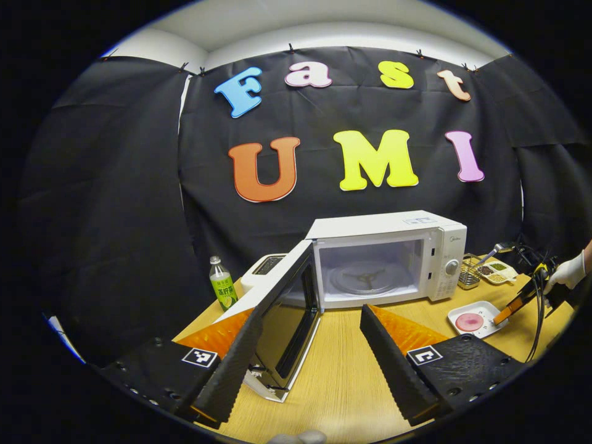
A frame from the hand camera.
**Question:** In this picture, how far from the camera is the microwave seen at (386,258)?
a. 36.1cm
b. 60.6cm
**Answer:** b.

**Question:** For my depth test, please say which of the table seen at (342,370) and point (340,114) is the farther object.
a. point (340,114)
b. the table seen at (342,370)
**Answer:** a.

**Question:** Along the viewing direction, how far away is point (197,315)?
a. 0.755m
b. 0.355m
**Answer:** a.

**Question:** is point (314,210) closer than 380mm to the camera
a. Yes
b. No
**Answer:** b.

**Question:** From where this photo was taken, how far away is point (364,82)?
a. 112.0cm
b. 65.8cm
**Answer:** b.

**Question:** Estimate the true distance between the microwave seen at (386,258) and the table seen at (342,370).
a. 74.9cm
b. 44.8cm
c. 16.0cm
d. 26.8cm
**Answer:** b.

